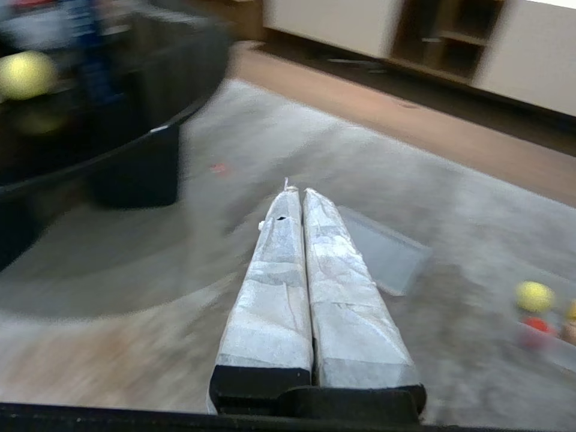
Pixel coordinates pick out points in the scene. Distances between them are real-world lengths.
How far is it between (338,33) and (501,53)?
64.6 cm

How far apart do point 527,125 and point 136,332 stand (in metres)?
1.54

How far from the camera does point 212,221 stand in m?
1.04

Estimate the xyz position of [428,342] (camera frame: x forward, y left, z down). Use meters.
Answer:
(0.829, -0.291, 0.266)

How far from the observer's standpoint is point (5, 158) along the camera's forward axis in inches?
19.46

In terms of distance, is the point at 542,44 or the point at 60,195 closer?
the point at 60,195

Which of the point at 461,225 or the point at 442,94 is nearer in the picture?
the point at 461,225

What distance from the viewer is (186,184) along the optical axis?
44.90 inches

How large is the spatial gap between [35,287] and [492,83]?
1.59 metres

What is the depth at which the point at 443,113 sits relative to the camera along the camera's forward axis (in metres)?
1.55

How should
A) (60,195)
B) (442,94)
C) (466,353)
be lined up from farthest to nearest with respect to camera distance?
(442,94), (60,195), (466,353)

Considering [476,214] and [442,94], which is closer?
[476,214]

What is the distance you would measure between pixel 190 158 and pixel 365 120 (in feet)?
2.20

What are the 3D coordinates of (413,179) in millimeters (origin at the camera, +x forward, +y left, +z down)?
(1233, -383, -111)

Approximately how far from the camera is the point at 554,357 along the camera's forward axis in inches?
32.12

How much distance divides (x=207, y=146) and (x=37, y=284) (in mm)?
659

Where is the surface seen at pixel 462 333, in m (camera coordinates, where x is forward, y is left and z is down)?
(0.853, -0.371, 0.252)

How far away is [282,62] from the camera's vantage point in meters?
1.79

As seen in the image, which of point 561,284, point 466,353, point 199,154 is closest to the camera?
point 466,353

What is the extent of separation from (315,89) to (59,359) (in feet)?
4.36

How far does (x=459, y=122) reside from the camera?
1.51 m

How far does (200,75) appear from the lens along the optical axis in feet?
2.31

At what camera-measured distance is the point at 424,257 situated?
3.291ft
